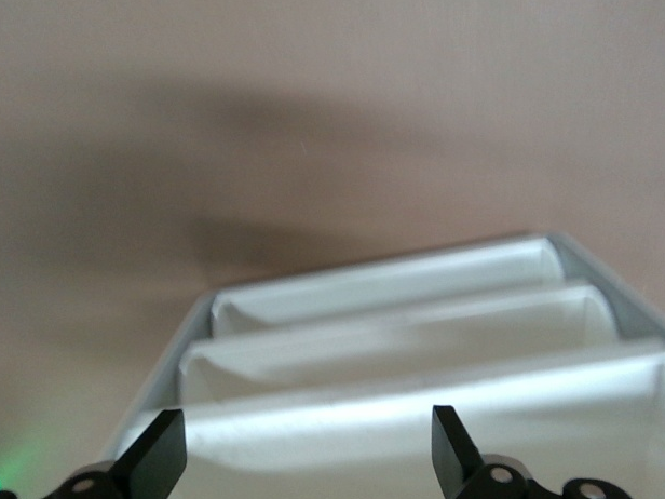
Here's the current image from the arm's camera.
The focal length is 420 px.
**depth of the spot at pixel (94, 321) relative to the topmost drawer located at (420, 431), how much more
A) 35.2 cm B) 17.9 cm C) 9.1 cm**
B

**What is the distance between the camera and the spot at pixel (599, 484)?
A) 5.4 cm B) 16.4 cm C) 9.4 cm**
C

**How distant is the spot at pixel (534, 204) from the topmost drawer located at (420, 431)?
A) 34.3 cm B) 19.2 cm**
B

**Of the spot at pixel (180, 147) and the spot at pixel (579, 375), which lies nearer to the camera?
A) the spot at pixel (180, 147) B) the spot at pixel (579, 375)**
B

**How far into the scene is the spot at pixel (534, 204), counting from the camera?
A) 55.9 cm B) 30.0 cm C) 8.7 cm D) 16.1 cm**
B

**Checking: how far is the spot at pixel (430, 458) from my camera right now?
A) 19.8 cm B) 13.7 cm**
A

